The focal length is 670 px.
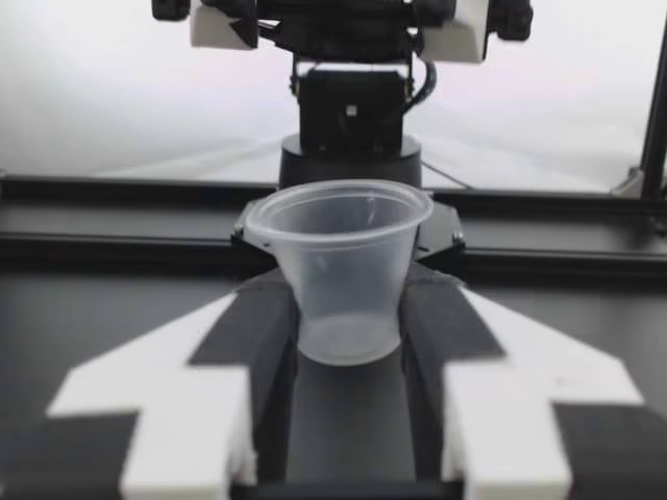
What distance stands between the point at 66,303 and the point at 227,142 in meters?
0.461

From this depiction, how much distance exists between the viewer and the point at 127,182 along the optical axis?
0.751 m

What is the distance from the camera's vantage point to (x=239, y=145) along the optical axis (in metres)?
0.922

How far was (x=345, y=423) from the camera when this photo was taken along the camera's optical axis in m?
0.367

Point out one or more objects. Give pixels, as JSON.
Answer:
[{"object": "cup", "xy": [344, 275]}]

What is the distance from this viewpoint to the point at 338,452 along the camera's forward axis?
1.132 ft

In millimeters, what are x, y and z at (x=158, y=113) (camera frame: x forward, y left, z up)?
(864, 254, 174)

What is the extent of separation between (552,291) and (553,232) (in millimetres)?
150

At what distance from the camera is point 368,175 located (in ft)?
1.736

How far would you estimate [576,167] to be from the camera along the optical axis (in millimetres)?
841

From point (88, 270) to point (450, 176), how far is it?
17.82 inches

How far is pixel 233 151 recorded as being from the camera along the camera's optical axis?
3.032 feet

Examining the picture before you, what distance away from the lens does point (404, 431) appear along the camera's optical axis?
0.360m

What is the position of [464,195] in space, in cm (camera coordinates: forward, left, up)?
(72.9, -12.0, 5.6)

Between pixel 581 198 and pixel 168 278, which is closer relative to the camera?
pixel 168 278

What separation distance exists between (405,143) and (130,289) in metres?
0.262

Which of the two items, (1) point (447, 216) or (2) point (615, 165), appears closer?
(1) point (447, 216)
